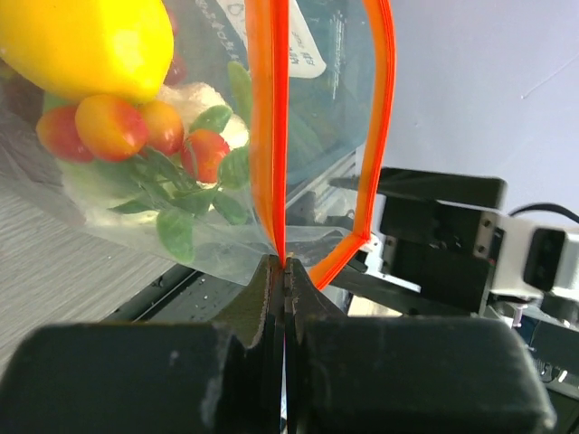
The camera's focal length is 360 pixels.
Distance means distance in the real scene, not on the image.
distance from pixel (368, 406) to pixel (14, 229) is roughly 31.9cm
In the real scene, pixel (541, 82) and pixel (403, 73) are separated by 22.5cm, point to point.
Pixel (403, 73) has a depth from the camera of 67.5cm.
